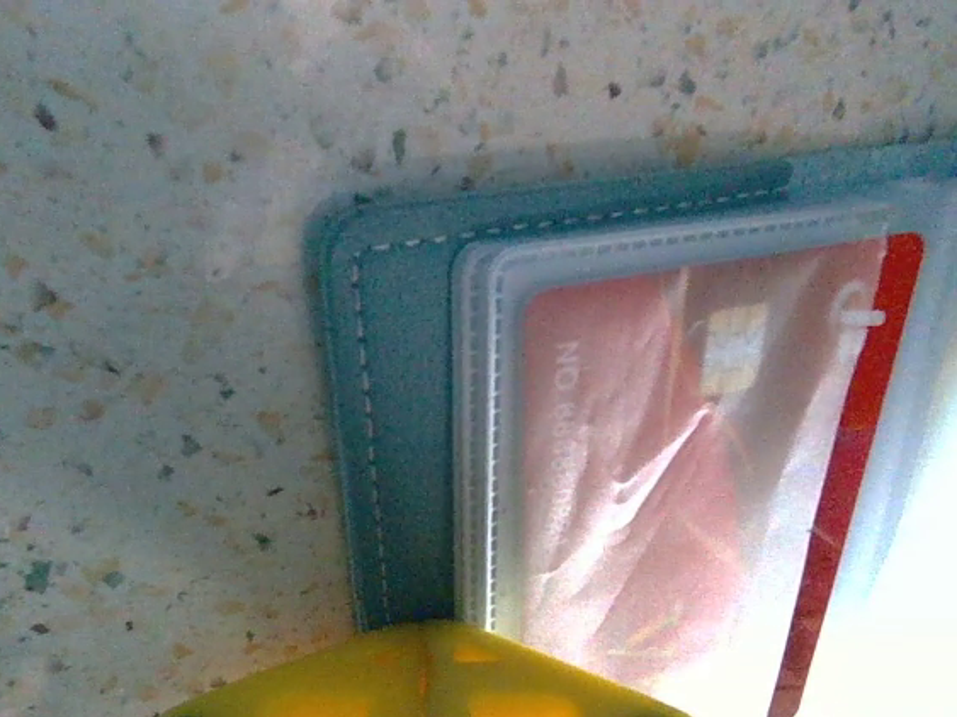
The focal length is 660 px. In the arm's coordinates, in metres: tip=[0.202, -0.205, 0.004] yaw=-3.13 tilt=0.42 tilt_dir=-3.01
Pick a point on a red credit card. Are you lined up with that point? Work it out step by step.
Red credit card: pixel (668, 476)
Where the gripper would land: (418, 643)
Gap right in the picture ≈ 0.028 m
Gap up in the picture ≈ 0.028 m
Picture right, in the arm's axes = (cos(yaw), sin(yaw)) = (cos(-3.13), sin(-3.13)) = (-1.000, -0.012)
Picture up, in the arm's axes = (-sin(yaw), cos(yaw)) = (0.012, -1.000)
Move = gap right × picture right + gap up × picture up = 0.028 × (-1.000, -0.012) + 0.028 × (0.012, -1.000) = (-0.028, -0.028) m
New position = tip + move = (0.202, -0.205) + (-0.028, -0.028) = (0.174, -0.233) m
Distance to move = √((-0.028)² + (-0.028)²) = 0.040 m
Lined up (within 0.02 m)? 0.040 ≥ 0.02, so no
